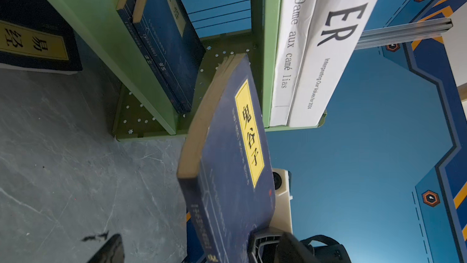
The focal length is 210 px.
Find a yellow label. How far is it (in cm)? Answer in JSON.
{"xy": [2, 35], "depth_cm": 21.3}
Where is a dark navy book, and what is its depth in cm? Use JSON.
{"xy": [164, 26], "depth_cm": 27.4}
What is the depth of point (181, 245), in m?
0.676
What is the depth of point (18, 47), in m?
0.226
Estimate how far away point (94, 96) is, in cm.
34.5
